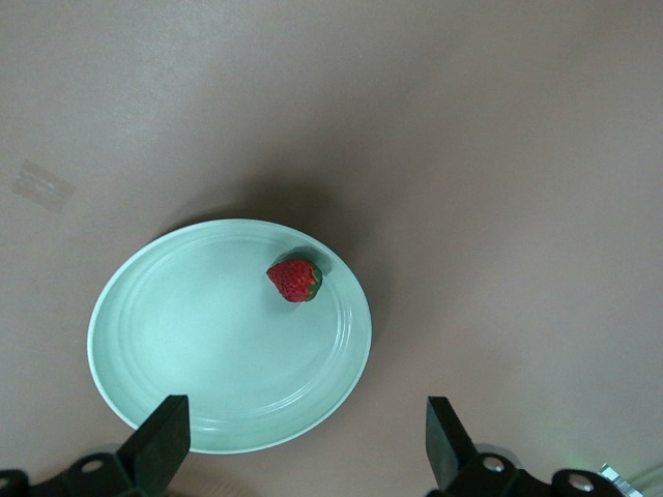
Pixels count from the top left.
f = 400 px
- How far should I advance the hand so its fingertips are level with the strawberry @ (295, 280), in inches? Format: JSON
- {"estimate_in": 4.5}
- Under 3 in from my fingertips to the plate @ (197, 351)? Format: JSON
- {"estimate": false}
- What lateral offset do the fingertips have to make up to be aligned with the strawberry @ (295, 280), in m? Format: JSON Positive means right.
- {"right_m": -0.016}
